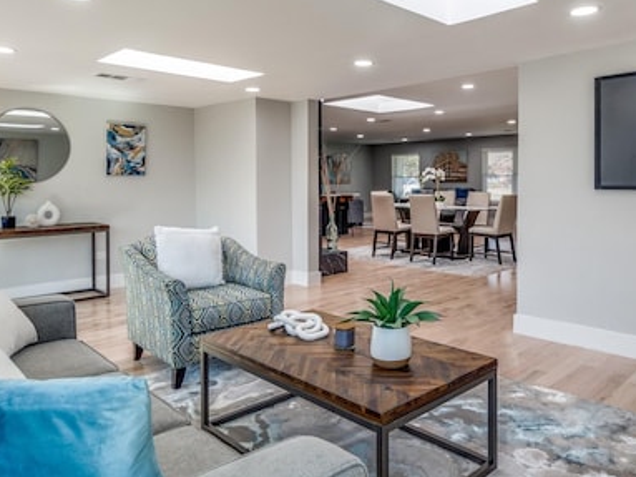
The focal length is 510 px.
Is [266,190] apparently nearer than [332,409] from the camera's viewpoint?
No

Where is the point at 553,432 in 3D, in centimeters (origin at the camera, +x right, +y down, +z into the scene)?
(113, 92, 241)

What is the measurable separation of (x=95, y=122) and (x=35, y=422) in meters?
5.55

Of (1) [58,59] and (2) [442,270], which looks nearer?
(1) [58,59]

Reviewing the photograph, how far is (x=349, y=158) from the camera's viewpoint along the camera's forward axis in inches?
561

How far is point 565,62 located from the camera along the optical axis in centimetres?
353

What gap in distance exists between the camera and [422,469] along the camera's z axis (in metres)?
2.17

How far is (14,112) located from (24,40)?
222 centimetres

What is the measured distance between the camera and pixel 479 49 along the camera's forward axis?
136 inches

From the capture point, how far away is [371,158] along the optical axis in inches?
580

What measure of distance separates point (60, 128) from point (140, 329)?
3.27 m

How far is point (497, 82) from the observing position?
521 cm

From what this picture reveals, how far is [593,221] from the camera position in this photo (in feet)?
11.5

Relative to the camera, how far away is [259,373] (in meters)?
2.18

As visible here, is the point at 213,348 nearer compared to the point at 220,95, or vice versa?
the point at 213,348

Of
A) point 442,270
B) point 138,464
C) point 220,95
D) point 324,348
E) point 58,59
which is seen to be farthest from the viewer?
point 442,270

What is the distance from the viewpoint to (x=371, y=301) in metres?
2.04

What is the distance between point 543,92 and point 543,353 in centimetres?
192

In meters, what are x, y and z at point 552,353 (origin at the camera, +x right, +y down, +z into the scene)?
(1.66, 0.81, 3.54)

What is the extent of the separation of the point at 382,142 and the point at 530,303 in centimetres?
1036

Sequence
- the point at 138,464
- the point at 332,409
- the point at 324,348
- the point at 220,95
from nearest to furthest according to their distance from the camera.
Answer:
the point at 138,464 < the point at 332,409 < the point at 324,348 < the point at 220,95

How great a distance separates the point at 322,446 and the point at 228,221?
529cm

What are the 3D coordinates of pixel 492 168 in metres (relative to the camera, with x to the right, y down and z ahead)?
(4.25, -1.70, 12.03)
